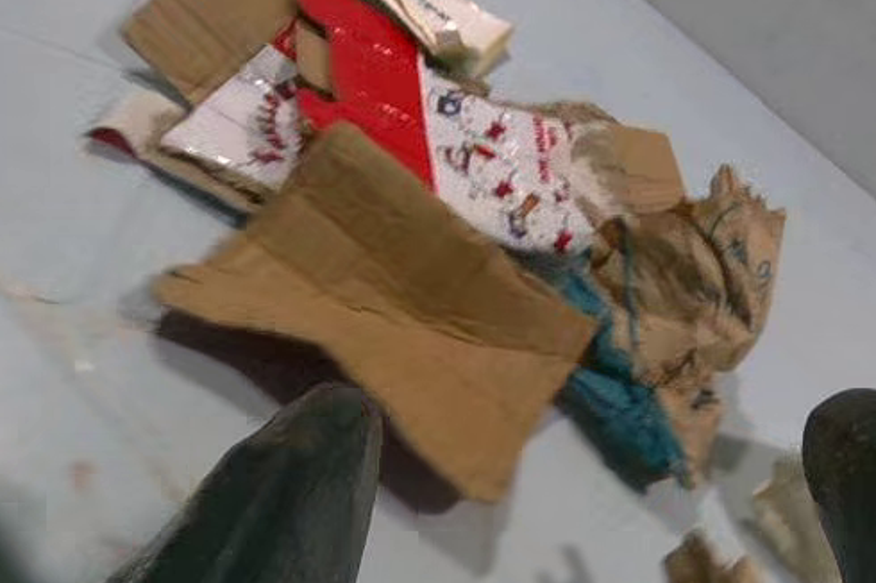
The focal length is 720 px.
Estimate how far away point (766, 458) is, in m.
0.304
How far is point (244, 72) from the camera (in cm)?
25.6
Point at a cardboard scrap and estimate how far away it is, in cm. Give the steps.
Pixel: (356, 263)
Edges: (258, 214), (549, 400)
Size in pixels = √((549 − 258)² + (400 − 214)²) = 345 px
Physical size ≈ 10.8 cm
Distance = focal length × physical size / size in pixels = 720 × 10.8 / 345 = 22.5 cm
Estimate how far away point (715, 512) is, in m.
0.265
